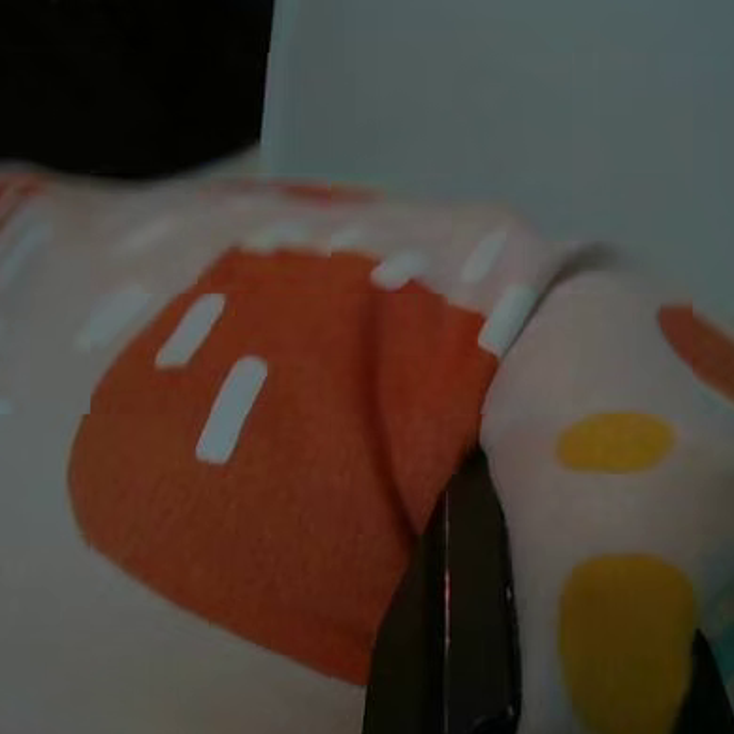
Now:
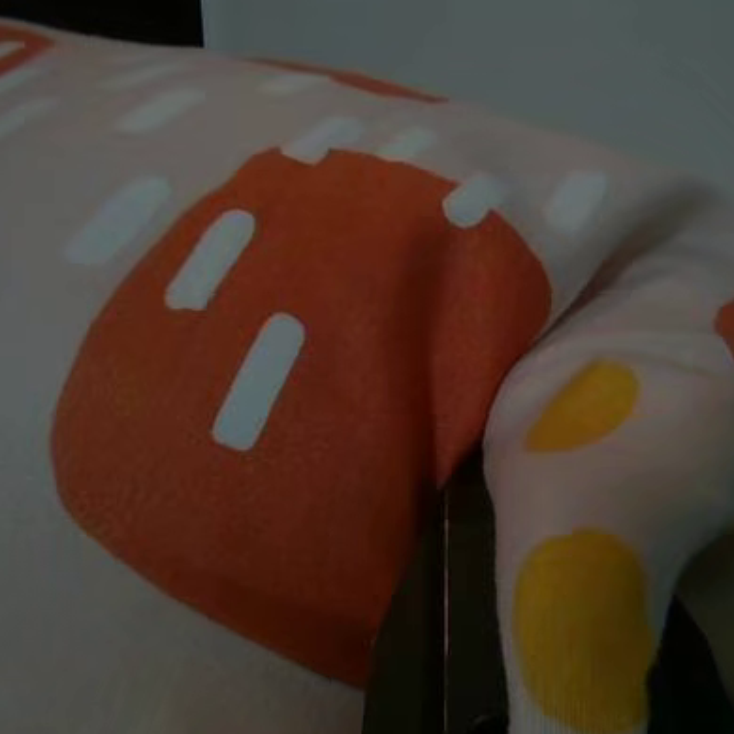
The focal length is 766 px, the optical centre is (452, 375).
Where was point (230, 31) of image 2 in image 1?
[293, 125]
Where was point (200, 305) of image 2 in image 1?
moved
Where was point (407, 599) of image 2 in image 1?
on the gripper
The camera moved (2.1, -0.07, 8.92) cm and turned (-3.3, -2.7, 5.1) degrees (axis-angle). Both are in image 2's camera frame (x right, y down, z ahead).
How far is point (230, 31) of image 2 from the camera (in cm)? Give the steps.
Same point in image 1: (293, 125)
Lens distortion: small
Without the rotation = (293, 125) rotated by (3.3, 2.7, -5.1) degrees = (304, 92)
Parallax in x = 304 − 230 = 74 px
Pixels from centre = 304 − 452 = -148 px
Depth = (focal length × move right − pixels from centre × move ahead) / parallax = (766 × 2.1 − (-148) × 8.92) / 74 = (1608.6 − (-1320.16)) / 74 = 2928.76 / 74 = 39.6 cm
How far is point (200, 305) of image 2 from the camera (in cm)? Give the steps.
Same point in image 1: it moved, so can't triangulate
Depth by eye ≈ 9.7 cm
